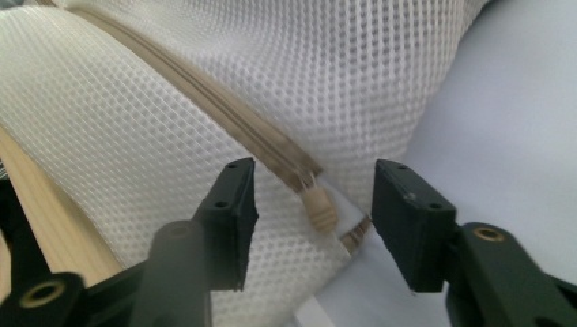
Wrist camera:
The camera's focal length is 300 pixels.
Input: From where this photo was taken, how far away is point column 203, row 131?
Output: about 11.0 cm
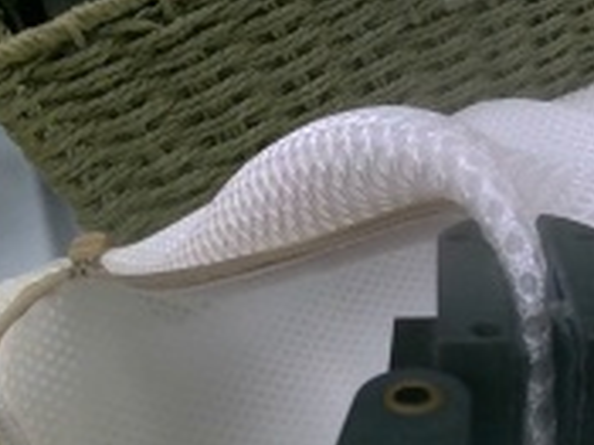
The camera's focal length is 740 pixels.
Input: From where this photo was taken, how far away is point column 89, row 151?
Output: about 26.0 cm
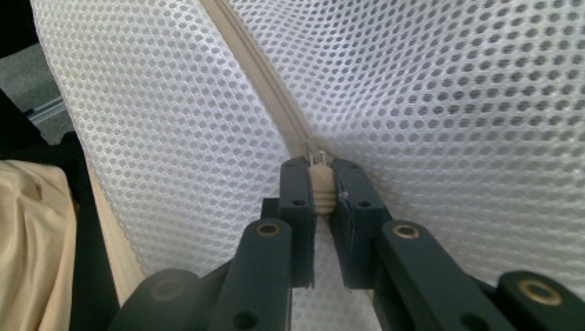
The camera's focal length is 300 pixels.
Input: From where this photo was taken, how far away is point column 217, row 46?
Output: about 11.0 cm
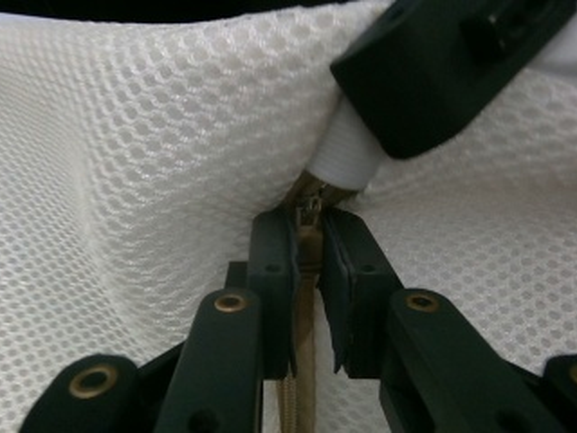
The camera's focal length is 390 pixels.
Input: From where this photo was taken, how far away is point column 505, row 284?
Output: about 11.4 cm
